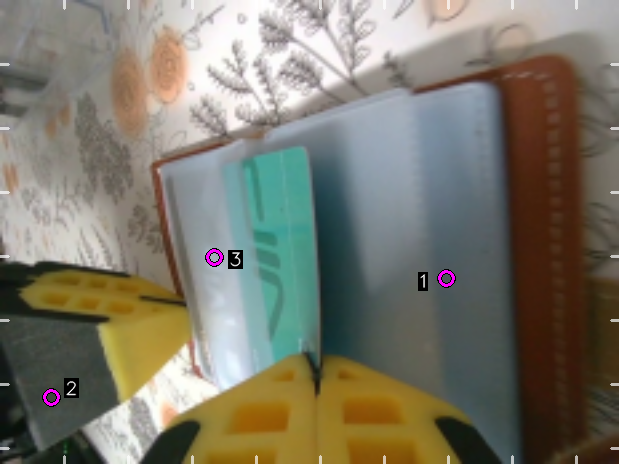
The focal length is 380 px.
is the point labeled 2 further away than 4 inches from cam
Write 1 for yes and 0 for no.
1
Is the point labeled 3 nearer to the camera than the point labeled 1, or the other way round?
point labeled 1
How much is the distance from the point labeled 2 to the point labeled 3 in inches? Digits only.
3.1
